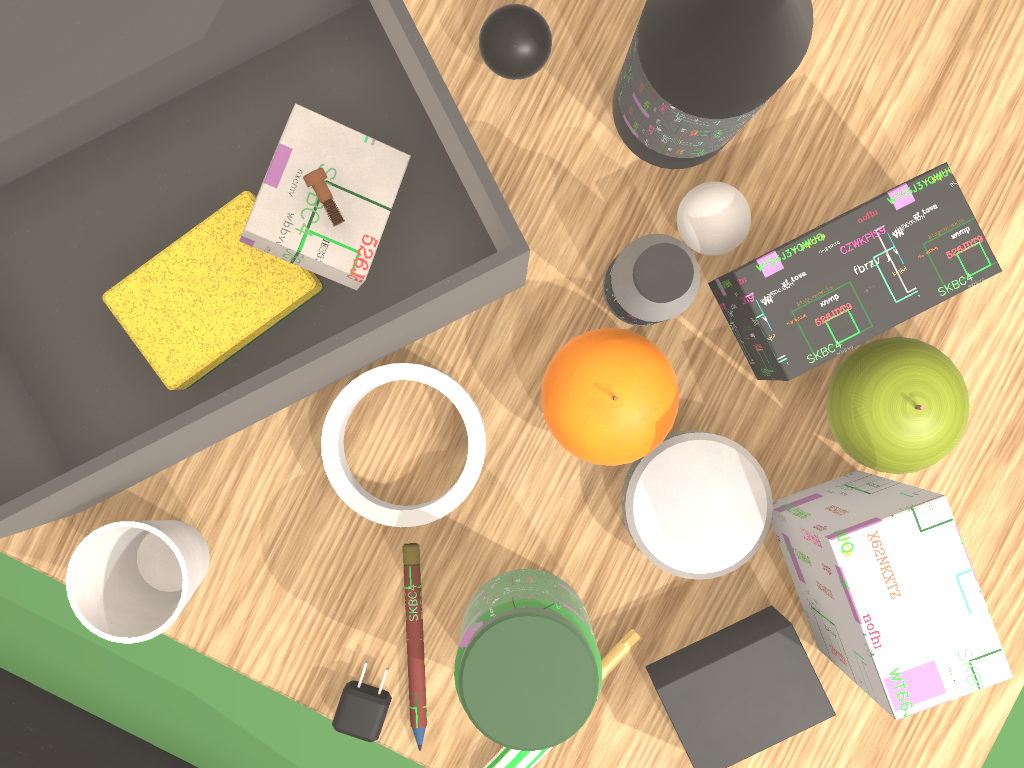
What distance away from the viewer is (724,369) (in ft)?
2.470

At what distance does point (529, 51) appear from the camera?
712 millimetres

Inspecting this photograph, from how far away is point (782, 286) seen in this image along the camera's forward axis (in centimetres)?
66.6

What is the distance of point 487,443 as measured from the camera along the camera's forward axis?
753mm

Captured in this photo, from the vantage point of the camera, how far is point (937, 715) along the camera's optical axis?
755 mm

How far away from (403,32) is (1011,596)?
495 mm

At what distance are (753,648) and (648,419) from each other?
0.466ft

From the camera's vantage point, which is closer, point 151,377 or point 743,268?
point 743,268

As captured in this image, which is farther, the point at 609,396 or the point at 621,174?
the point at 621,174

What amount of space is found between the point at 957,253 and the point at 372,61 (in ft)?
1.156

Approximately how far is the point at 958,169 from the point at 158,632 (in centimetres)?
53.2

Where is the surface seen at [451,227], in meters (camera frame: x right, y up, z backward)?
(-0.036, 0.094, -0.749)

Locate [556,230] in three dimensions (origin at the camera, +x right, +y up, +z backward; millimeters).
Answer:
(27, 92, -752)

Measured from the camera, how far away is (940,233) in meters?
0.665

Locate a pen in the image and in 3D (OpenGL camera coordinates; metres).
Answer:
[415,640], at (-0.057, -0.152, -0.744)

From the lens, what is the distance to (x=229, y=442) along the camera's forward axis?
753 mm

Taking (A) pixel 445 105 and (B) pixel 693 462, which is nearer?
(A) pixel 445 105

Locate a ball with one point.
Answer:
[515, 41]

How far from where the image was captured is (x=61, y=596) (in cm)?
141.6
